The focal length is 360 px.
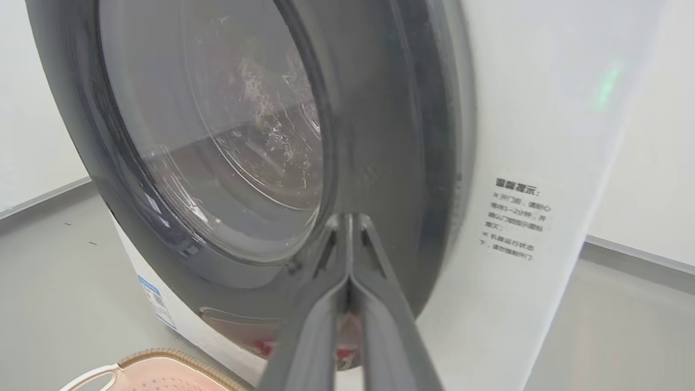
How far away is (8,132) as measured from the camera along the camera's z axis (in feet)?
3.229

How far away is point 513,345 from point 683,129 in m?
0.693

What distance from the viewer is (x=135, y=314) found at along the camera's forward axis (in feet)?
2.356

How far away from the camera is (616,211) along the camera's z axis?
0.788 metres

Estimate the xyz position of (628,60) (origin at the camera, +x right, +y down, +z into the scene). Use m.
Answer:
(0.128, -0.061, 0.164)

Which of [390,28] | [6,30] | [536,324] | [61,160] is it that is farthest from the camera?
[61,160]

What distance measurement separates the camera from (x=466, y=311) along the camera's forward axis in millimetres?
261

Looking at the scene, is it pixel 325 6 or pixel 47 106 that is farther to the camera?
pixel 47 106

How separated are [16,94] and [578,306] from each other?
1.571 m

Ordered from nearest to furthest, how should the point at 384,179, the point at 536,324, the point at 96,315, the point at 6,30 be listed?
the point at 384,179
the point at 536,324
the point at 96,315
the point at 6,30

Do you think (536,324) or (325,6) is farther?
(536,324)

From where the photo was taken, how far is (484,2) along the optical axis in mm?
179

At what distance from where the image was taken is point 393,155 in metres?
0.183

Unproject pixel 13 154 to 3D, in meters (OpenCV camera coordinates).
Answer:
(-1.018, -0.128, 1.007)

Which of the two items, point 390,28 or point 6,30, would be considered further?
point 6,30

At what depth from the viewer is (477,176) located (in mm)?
216

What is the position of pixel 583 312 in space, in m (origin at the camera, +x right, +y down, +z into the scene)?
(0.481, 0.240, 0.707)

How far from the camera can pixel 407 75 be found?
0.165m

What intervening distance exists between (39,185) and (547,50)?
142.6 centimetres

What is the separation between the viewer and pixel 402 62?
16.4 cm

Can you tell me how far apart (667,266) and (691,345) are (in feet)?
0.829

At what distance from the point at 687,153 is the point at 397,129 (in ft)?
2.634

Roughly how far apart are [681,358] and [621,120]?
2.324ft
